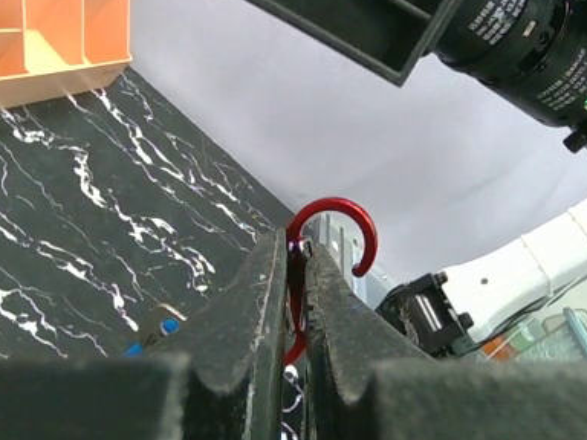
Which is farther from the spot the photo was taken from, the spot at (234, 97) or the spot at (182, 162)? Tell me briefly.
That would be the spot at (234, 97).

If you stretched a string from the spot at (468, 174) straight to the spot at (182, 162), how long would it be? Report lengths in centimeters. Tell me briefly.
Close to 38.2 cm.

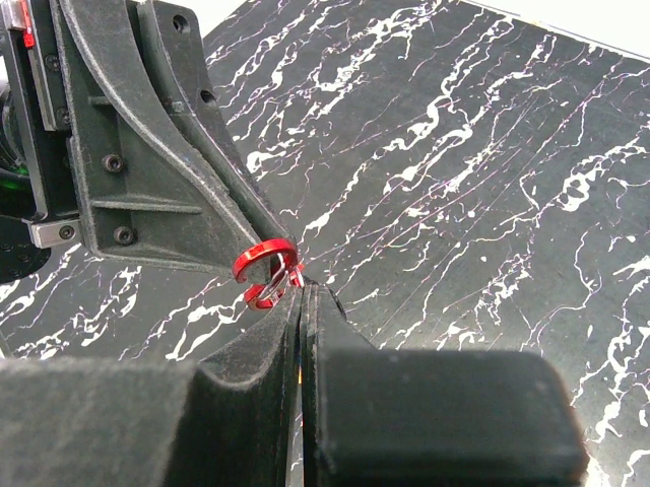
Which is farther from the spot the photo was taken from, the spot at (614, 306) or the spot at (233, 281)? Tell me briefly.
That would be the spot at (233, 281).

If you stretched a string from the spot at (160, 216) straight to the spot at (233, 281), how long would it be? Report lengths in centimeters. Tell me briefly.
Close to 27.1 cm.

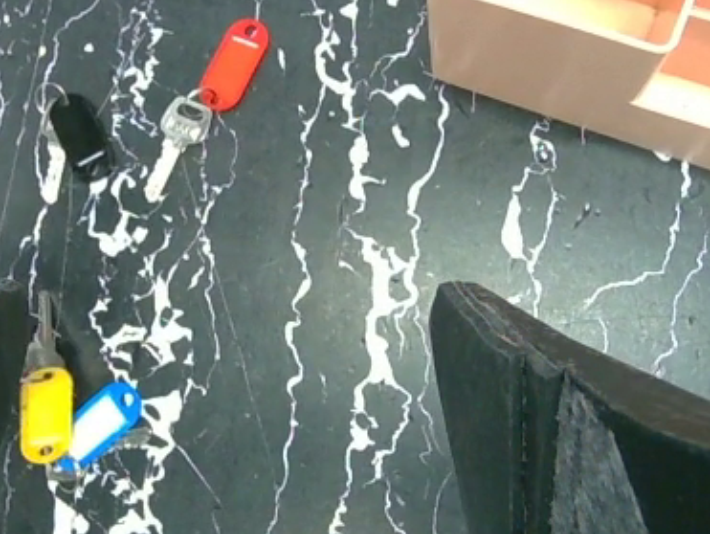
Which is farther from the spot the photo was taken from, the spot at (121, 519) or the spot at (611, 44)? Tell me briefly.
That would be the spot at (121, 519).

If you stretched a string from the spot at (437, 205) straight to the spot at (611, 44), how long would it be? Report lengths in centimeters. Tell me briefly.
Close to 10.6 cm.

